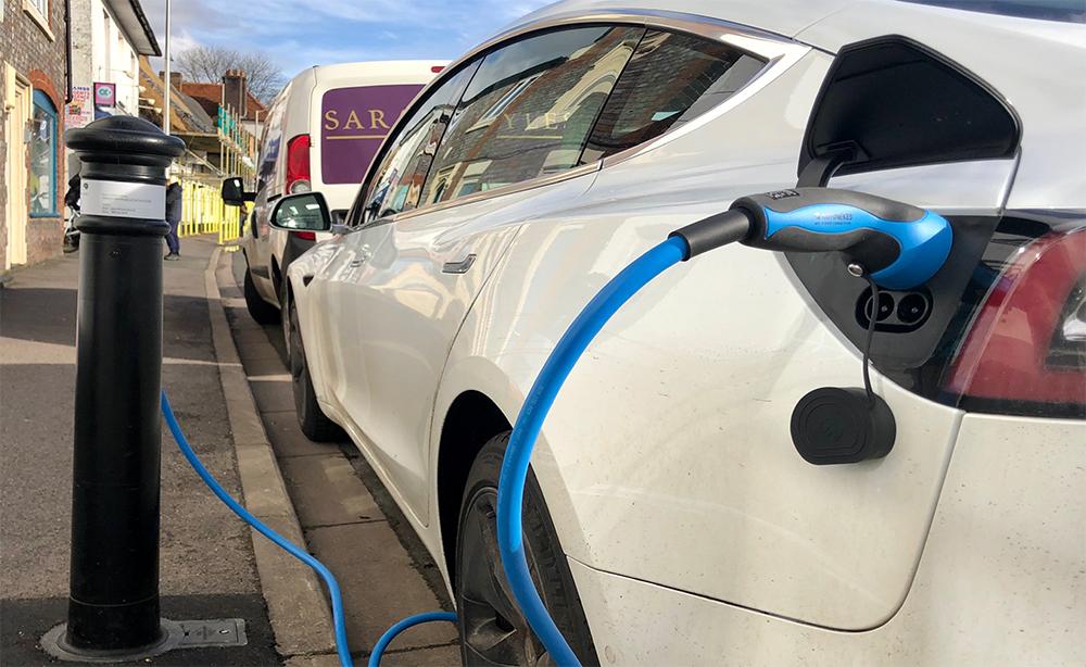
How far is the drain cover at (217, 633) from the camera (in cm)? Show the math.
Endpoints: (183, 635), (246, 632)
Physical size ≈ 17.6 cm
Apparent size = √((246 − 183)² + (635 − 632)²) = 63 px
Focal length ≈ 1010 px
Distance = focal length × physical size ÷ apparent size = 1010 × 17.6 ÷ 63 = 282.2 cm
